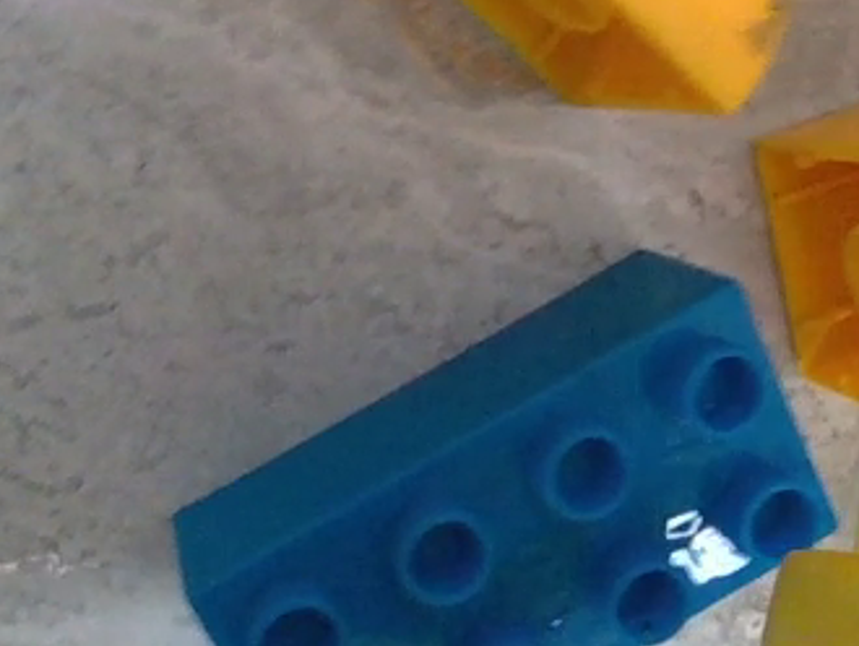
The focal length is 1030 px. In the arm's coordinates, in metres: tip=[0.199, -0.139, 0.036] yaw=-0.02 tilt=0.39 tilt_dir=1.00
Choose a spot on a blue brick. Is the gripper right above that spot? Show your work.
Blue brick: pixel (503, 537)
Spot straight below the gripper: (295, 582)
Offset right in the image ≈ 0.021 m
Offset up in the image ≈ 0.002 m
Image right, in the arm's axes = (cos(yaw), sin(yaw)) = (cos(-0.02), sin(-0.02)) = (1.000, -0.020)
Image up, in the arm's axes = (-sin(yaw), cos(yaw)) = (0.020, 1.000)
Move = offset right × image right + offset up × image up = 0.021 × (1.000, -0.020) + 0.002 × (0.020, 1.000) = (0.021, 0.002) m
Goal = tip + move = (0.199, -0.139) + (0.021, 0.002) = (0.220, -0.137) m
Length of the move = √(0.021² + 0.002²) = 0.021 m
Lined up (within 0.02 m)? 0.021 ≥ 0.02, so no
